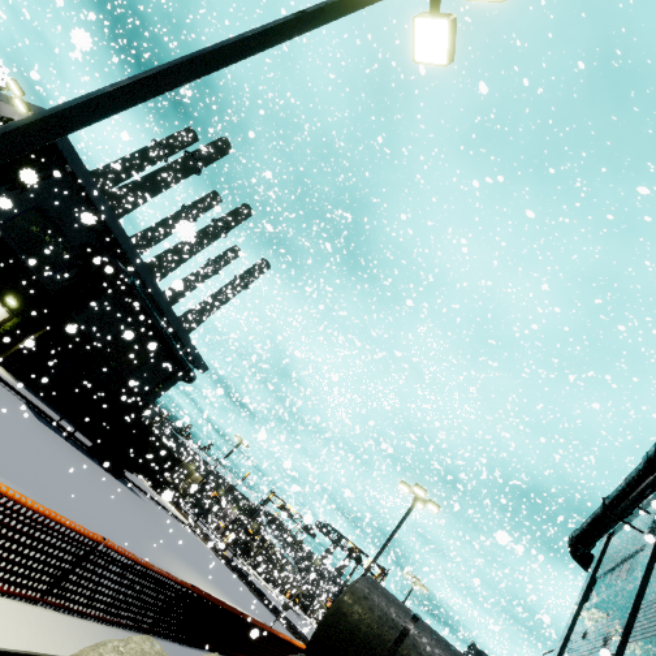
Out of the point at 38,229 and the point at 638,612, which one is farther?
the point at 38,229

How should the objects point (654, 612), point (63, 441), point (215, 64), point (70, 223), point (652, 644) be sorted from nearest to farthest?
1. point (215, 64)
2. point (652, 644)
3. point (654, 612)
4. point (63, 441)
5. point (70, 223)

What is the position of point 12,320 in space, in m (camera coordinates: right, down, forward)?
(-19.15, -0.22, 27.25)

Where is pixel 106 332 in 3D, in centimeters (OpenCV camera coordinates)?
(-1610, 58, 3205)

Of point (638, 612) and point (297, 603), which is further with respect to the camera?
point (297, 603)

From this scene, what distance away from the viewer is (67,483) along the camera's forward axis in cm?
1569

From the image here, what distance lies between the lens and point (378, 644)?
662cm

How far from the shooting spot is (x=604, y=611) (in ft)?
50.9

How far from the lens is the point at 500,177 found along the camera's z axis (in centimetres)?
806

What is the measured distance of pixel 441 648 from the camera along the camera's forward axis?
263 inches

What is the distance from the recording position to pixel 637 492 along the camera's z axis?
591 inches

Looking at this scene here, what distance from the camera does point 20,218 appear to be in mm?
25855

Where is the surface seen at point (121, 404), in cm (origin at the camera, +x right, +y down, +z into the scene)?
(-1268, 493, 2671)

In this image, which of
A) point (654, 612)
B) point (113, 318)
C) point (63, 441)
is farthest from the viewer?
point (113, 318)

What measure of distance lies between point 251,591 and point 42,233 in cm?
3386

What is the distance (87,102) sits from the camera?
394cm

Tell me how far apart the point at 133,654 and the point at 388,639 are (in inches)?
242

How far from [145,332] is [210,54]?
32.8 metres

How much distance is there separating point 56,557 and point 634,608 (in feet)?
54.7

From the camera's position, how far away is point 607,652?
608cm

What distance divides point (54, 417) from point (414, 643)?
1090 inches

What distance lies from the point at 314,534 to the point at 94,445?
3067cm

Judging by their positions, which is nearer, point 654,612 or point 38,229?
point 654,612
